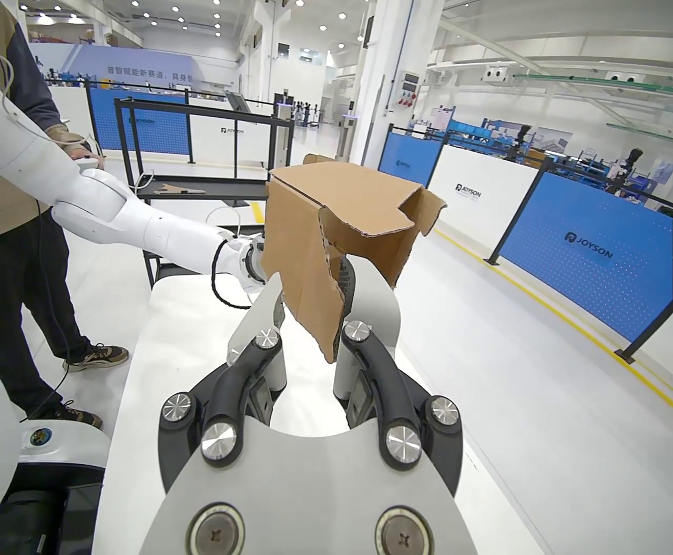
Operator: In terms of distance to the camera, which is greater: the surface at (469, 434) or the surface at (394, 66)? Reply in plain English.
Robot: In terms of distance to the camera, between the surface at (469, 434) and the surface at (394, 66) the larger belongs to the surface at (394, 66).
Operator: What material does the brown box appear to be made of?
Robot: Corrugated cardboard
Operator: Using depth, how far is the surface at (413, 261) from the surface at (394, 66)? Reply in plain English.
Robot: The segment joining the surface at (413, 261) and the surface at (394, 66) has a length of 2.37 metres.
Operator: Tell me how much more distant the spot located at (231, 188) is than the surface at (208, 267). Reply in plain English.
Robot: Compared with the surface at (208, 267), the spot located at (231, 188) is farther from the lens by 0.97 metres.
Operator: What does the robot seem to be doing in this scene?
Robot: It seems to be handling an open box with its gripper and another arm.
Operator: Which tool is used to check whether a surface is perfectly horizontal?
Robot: A spirit level
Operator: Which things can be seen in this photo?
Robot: A gripper, a white robot arm, an open brown box, a white table, a black rack, a standing person, and blue and white barrier panels are in view.
